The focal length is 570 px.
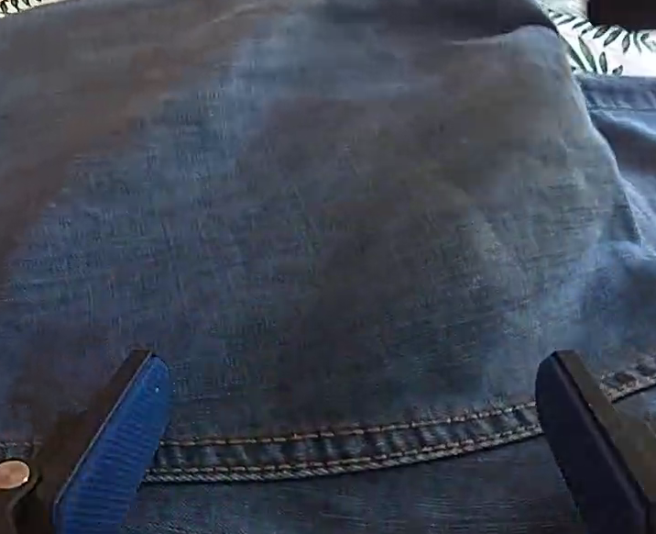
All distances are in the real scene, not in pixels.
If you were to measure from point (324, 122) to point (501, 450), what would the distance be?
109mm

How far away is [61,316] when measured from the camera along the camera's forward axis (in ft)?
0.465

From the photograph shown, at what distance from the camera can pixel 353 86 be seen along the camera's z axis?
0.588 ft

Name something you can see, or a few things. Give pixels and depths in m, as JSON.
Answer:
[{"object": "folded jeans", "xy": [275, 225], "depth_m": 0.158}]

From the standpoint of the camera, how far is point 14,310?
14.1 centimetres

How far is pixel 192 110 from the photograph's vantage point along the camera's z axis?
0.172 meters

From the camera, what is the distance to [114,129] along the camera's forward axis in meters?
0.171

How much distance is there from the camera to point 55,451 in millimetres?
79

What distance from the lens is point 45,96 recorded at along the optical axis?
0.572 ft

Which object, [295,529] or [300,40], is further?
[300,40]

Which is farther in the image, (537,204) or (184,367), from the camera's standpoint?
(537,204)

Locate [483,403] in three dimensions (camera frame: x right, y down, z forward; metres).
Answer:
(0.037, 0.034, 0.132)

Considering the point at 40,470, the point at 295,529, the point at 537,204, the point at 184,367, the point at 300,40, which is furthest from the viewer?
the point at 300,40

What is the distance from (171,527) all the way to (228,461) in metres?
0.021

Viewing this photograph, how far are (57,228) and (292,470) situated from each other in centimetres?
9.9

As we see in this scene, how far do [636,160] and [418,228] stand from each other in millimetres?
150

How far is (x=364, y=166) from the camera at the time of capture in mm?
164

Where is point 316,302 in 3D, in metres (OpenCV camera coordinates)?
(-0.003, 0.009, 0.145)
